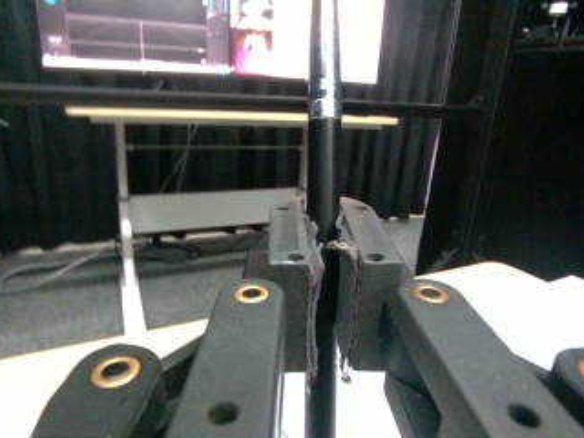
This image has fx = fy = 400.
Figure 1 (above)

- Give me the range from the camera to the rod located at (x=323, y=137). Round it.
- It's roughly 0.1 m from the lens.
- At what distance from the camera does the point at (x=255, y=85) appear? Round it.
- I'd say 2.0 m.
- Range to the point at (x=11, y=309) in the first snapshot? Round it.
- I'd estimate 1.5 m.
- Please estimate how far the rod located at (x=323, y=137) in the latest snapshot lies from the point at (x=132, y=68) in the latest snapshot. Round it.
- approx 1.9 m
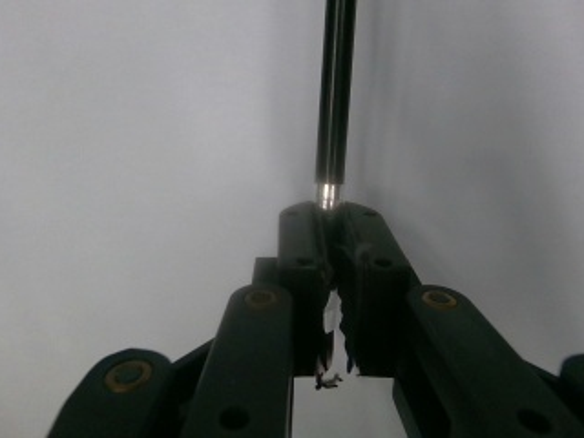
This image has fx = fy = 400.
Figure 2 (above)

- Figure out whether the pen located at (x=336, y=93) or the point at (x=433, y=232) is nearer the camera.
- The pen located at (x=336, y=93), I think.
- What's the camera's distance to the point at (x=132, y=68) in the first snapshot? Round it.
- I'd estimate 1.8 m.
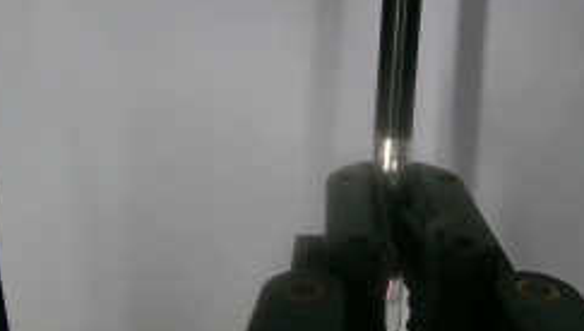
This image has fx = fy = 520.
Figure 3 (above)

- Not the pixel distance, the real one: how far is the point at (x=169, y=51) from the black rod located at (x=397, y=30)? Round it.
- About 0.1 m.
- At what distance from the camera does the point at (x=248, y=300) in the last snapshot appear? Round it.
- 0.2 m, roughly.
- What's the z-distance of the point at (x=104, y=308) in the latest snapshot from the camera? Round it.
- Close to 0.2 m.
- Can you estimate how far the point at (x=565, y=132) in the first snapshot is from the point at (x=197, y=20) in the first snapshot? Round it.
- 1.5 m
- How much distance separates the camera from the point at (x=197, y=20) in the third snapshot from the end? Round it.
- Its depth is about 1.8 m.
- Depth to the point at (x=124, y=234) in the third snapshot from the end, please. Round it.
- 1.5 m or so.
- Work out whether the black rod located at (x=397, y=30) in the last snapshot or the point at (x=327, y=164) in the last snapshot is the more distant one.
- Farther: the point at (x=327, y=164) in the last snapshot
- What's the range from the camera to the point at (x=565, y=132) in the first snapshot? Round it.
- 1.0 m or so.
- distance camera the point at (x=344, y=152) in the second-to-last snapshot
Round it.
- Estimated at 0.1 m.
